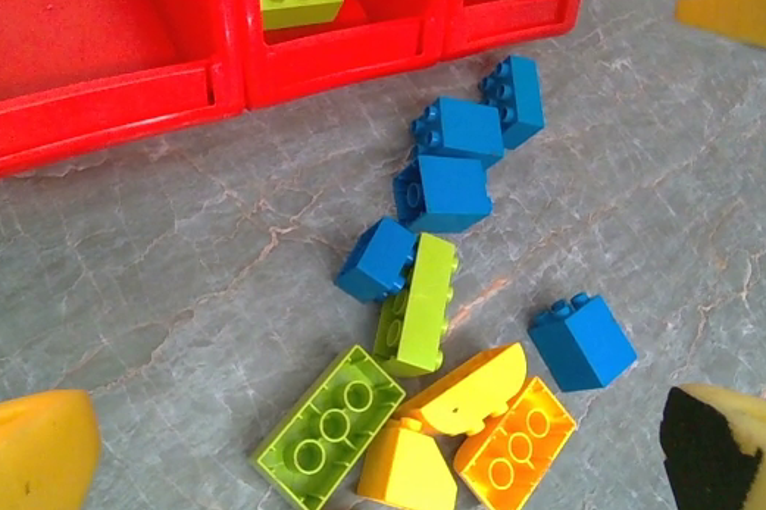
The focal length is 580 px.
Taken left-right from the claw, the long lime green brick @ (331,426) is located 1.8 centimetres to the left.
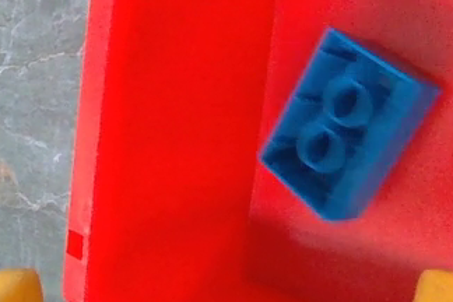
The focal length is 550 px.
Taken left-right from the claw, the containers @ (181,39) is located 1.4 centimetres to the left.
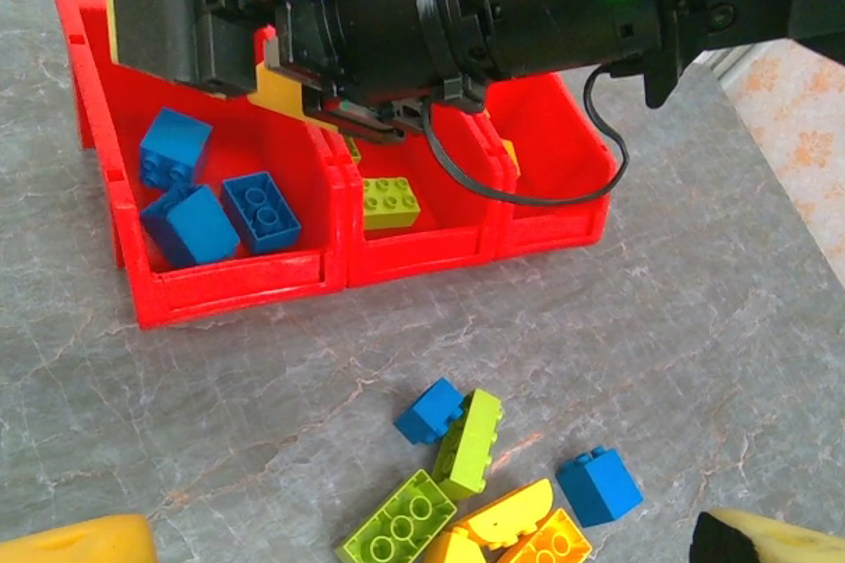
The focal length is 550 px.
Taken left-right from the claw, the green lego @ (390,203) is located 2.2 centimetres to the left.
